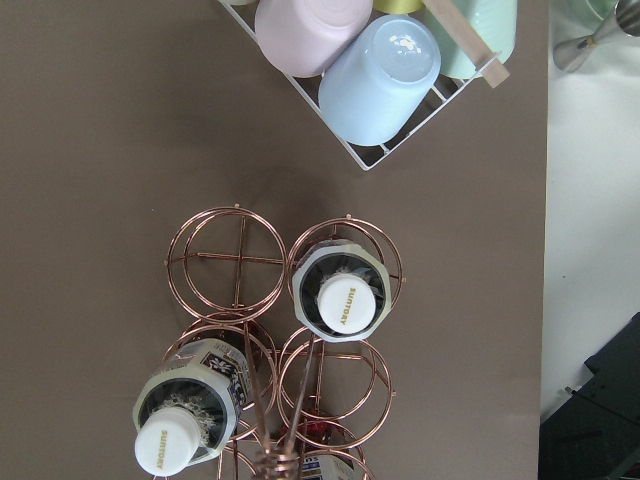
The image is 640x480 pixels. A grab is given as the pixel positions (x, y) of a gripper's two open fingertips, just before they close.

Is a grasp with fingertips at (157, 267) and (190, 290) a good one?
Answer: No

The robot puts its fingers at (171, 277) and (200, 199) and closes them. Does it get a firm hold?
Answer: No

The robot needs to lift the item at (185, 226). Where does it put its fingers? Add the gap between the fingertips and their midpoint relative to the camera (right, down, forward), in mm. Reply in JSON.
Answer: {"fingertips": [[171, 223], [202, 247]], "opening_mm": 38, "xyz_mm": [-127, -7, 443]}

